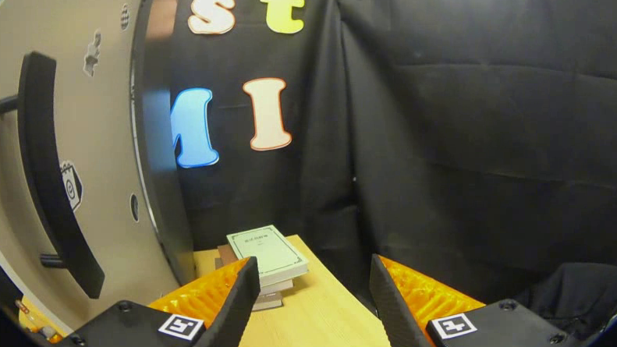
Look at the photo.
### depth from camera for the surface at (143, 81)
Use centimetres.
30

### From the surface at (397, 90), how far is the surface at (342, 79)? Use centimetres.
24

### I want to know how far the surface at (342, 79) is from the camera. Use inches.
36

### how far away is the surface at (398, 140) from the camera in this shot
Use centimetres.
82

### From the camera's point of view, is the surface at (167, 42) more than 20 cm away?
Yes

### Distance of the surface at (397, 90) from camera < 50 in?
Yes

